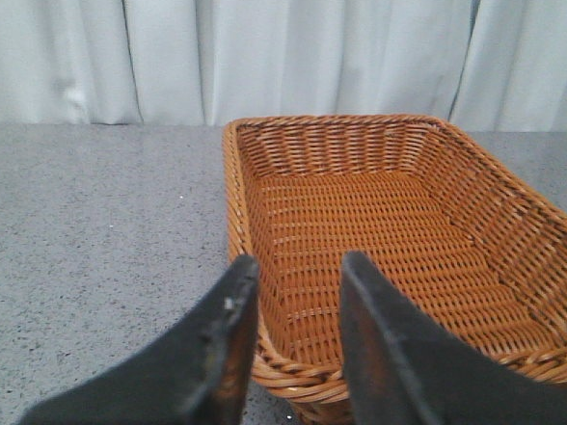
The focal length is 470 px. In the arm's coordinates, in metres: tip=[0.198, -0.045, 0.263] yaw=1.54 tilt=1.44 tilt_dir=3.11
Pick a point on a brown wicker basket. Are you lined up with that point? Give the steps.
Brown wicker basket: at (397, 188)
Going straight down, the gripper lands: below the picture
Gap right in the picture ~ 0.119 m
Gap up in the picture ~ 0.337 m
Picture right, in the arm's axes = (cos(yaw), sin(yaw)) = (cos(1.54), sin(1.54)) = (0.031, 1.000)
Picture up, in the arm's axes = (-sin(yaw), cos(yaw)) = (-1.000, 0.031)
Move = gap right * picture right + gap up * picture up = 0.119 * (0.031, 1.000) + 0.337 * (-1.000, 0.031) = (-0.333, 0.129) m
Goal = tip + move = (0.198, -0.045) + (-0.333, 0.129) = (-0.135, 0.084) m
Distance to move = sqrt((-0.333)**2 + 0.129**2) = 0.357 m
Lined up (within 0.02 m)? 0.357 >= 0.02, so no
